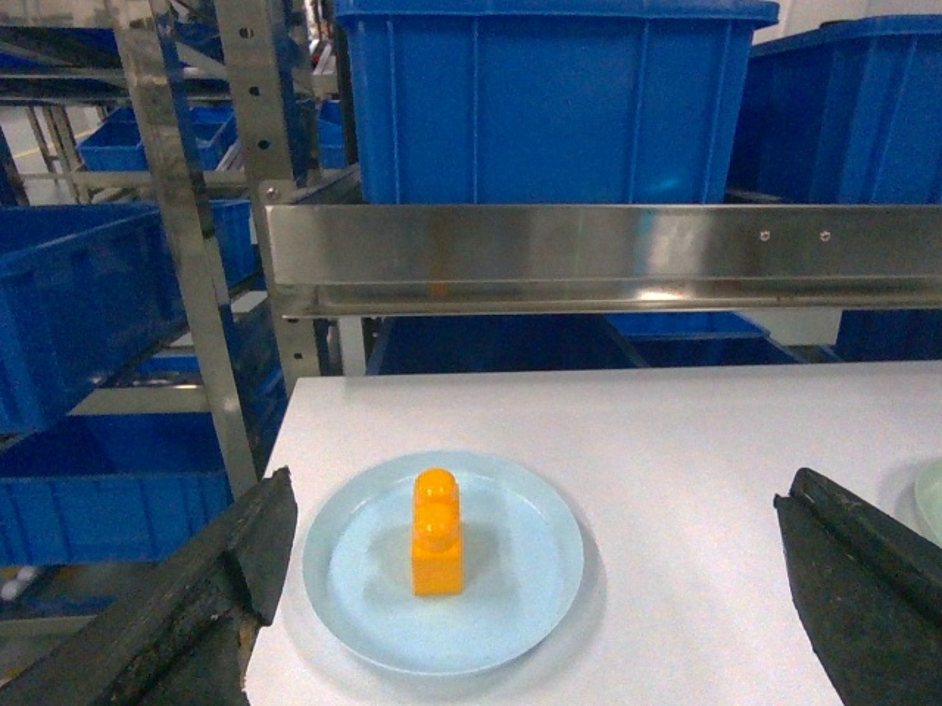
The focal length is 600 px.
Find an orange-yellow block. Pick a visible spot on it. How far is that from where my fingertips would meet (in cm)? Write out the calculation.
Where the fingertips would meet: pixel (535, 501), depth ≈ 10.0 cm
Orange-yellow block: pixel (436, 555), depth ≈ 35.8 cm
Forward = object depth - fingertip depth = 35.8 - 10.0 = 25.8 cm
Right of the fingertips ≈ -3.7 cm
Down from the fingertips ≈ 9.1 cm
Total distance = √(forward² + right² + down²) = √(25.8² + (-3.7)² + 9.1²) = 27.6 cm
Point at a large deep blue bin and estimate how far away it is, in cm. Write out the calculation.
Position in the image: (508, 102)
Edge pixels: (355, 101), (739, 101)
Size in pixels = 739 - 355 = 384 px
Actual size ≈ 31.7 cm
Distance = focal length × actual size / size in pixels = 600 × 31.7 / 384 = 49.5 cm
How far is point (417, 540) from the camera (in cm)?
35.9
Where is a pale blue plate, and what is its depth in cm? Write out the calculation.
Position in the image: (521, 530)
Edge pixels: (303, 563), (582, 563)
Size in pixels = 582 - 303 = 279 px
Actual size ≈ 17.9 cm
Distance = focal length × actual size / size in pixels = 600 × 17.9 / 279 = 38.5 cm
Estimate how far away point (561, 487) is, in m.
0.461
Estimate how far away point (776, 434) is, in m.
0.529
